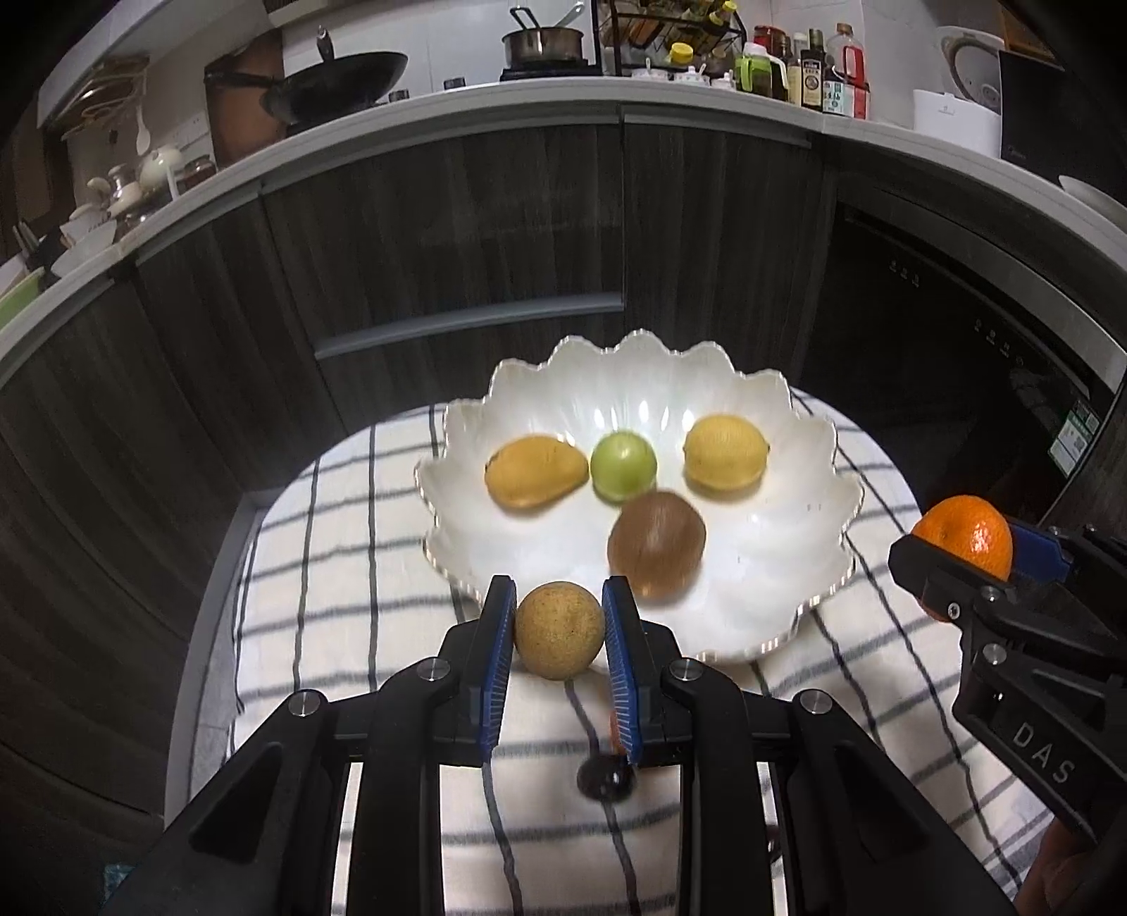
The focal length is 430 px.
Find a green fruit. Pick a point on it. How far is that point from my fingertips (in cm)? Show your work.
Where the fingertips would meet: pixel (557, 590), depth ≈ 13.1 cm
Green fruit: pixel (624, 462), depth ≈ 29.4 cm
Forward = object depth - fingertip depth = 29.4 - 13.1 = 16.3 cm
Right of the fingertips ≈ 4.5 cm
Down from the fingertips ≈ -4.5 cm
Distance = √(forward² + right² + down²) = √(16.3² + 4.5² + (-4.5)²) = 17.5 cm
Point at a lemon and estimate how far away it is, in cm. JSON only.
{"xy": [725, 449], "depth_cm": 28.2}
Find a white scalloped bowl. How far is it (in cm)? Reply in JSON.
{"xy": [776, 554], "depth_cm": 26.4}
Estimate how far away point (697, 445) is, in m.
0.29
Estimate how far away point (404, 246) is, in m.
0.61
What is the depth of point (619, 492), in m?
0.30
